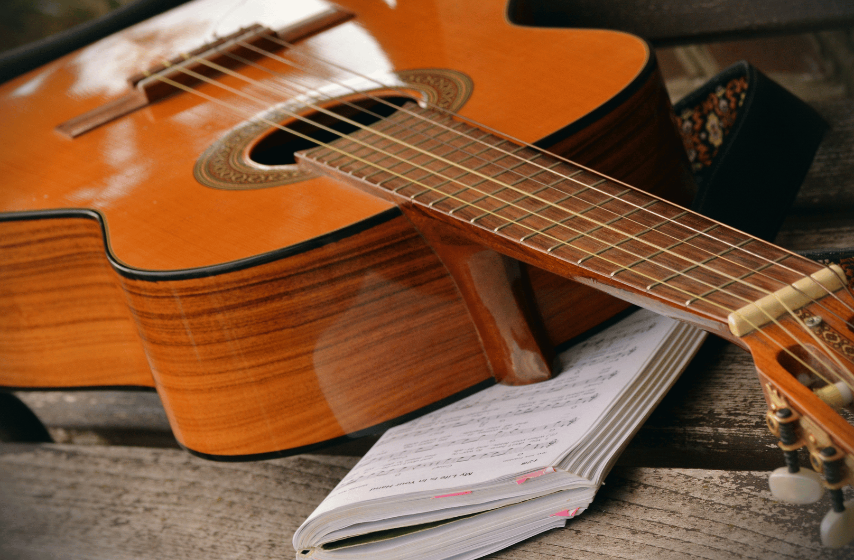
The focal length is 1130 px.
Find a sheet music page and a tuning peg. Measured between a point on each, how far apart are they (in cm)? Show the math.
Sheet music page: pixel (506, 423), depth ~ 54.6 cm
Tuning peg: pixel (793, 472), depth ~ 40.9 cm
Offset across the image ~ 9.4 cm
Depth offset = 54.6 - 40.9 = 13.7 cm
Distance = sqrt(offset across the image**2 + depth offset**2) = sqrt(9.4**2 + 13.7**2) = 16.6 cm
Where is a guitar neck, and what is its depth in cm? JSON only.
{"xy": [562, 216], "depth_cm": 50.8}
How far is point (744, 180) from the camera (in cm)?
59.7
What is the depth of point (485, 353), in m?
0.57
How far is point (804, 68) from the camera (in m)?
0.79
